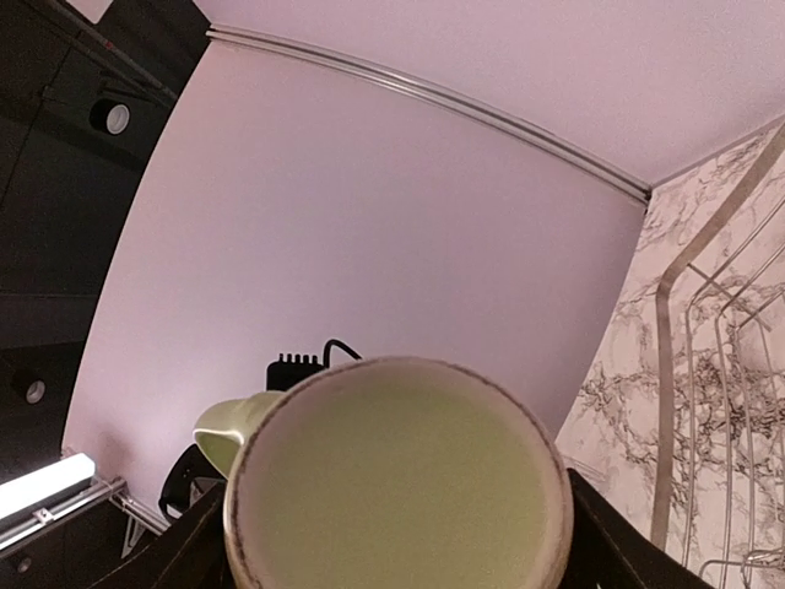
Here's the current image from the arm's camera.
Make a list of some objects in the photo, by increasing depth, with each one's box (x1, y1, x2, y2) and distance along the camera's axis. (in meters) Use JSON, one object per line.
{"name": "ceiling spotlight", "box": [90, 98, 130, 135], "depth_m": 1.755}
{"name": "ceiling spotlight", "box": [11, 368, 45, 405], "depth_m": 1.811}

